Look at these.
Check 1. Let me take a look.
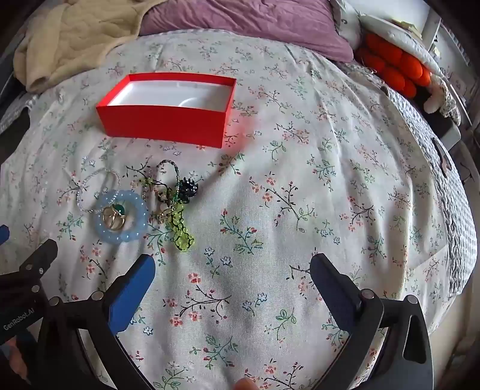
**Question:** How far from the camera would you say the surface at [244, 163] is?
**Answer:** 0.211 m

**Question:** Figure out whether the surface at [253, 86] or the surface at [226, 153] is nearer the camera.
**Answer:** the surface at [226, 153]

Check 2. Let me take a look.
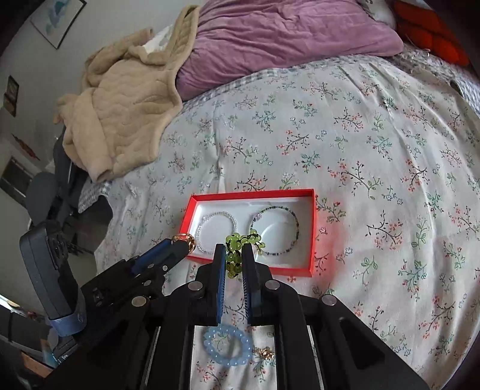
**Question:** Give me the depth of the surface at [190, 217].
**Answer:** 0.274 m

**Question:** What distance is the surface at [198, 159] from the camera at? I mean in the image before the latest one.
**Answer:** 0.214 m

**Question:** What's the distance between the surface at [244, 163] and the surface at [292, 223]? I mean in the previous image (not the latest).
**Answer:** 0.088 m

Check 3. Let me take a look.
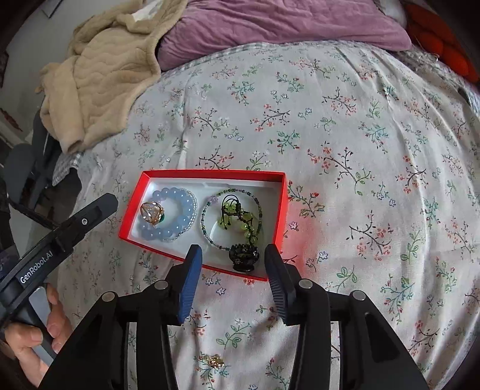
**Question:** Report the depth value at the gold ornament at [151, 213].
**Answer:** 0.198 m

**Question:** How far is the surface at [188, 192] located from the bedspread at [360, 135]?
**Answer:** 0.231 m

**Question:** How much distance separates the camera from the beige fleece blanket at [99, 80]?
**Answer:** 0.435 m

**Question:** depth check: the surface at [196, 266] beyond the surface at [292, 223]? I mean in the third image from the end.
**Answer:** no

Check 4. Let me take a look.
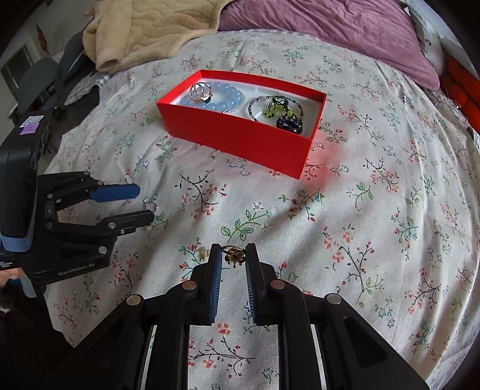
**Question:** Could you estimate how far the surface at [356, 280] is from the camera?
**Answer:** 0.124 m

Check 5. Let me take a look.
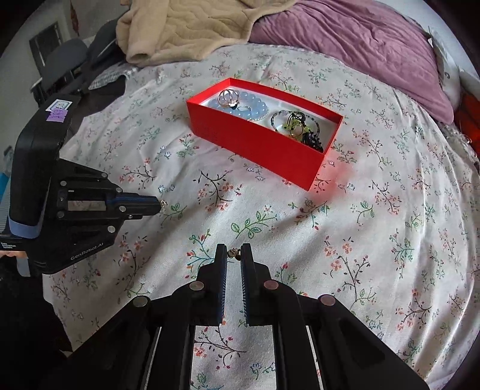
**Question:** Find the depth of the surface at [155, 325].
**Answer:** 0.060 m

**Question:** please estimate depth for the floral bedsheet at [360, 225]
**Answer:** 0.160 m

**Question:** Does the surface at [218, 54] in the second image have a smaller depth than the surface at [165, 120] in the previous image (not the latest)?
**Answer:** no

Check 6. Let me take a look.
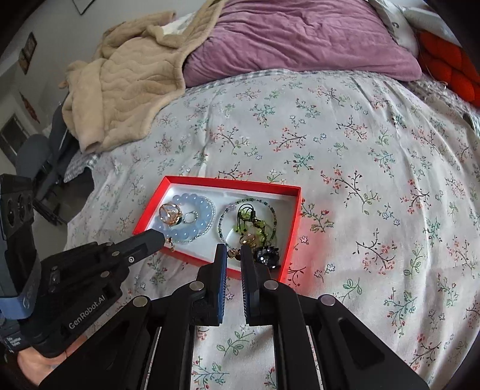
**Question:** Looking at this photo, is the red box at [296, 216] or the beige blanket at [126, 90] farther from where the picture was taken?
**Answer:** the beige blanket

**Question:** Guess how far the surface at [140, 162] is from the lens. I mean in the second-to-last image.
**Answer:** 0.227 m

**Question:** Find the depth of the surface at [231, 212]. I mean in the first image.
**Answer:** 0.189 m

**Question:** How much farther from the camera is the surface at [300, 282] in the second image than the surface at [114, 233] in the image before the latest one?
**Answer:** 0.071 m

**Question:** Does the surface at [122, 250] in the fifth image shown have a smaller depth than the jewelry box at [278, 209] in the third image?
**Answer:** no

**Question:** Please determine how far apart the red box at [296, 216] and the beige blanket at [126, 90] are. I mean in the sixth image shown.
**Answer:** 0.724 m

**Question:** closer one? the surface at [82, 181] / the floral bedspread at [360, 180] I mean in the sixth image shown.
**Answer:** the floral bedspread at [360, 180]

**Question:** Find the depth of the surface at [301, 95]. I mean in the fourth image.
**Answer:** 0.183 m

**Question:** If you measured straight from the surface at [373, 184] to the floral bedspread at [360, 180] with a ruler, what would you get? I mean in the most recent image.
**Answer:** 0.019 m

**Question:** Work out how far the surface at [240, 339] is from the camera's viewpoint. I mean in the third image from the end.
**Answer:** 0.118 m

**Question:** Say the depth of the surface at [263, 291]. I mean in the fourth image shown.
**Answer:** 0.075 m

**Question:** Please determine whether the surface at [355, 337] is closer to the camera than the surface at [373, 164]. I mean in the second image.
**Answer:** yes

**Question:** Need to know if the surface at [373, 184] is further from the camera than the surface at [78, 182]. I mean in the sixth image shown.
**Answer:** no

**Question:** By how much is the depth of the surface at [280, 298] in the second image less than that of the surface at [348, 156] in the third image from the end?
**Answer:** 0.115 m

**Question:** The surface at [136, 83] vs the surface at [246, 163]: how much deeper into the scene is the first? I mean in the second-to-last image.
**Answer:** 0.285 m

